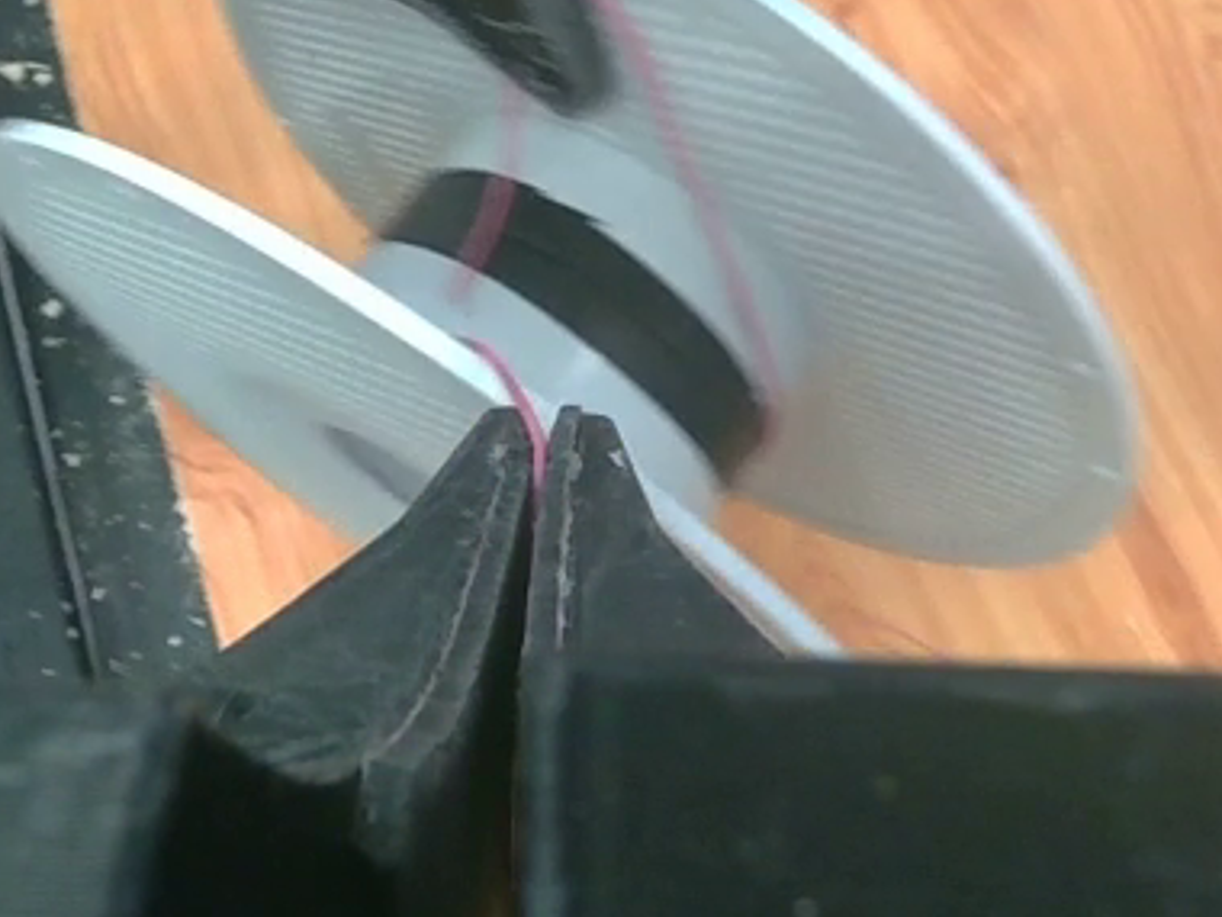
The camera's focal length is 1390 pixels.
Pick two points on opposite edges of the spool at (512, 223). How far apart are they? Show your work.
True size ≈ 18.5 cm
Endpoints: (229, 11), (967, 565)
Size in pixels = sqrt((967 - 229)^2 + (565 - 11)^2) = 923 px
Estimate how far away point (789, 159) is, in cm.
19.7
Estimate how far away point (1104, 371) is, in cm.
19.5
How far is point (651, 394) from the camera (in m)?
0.220
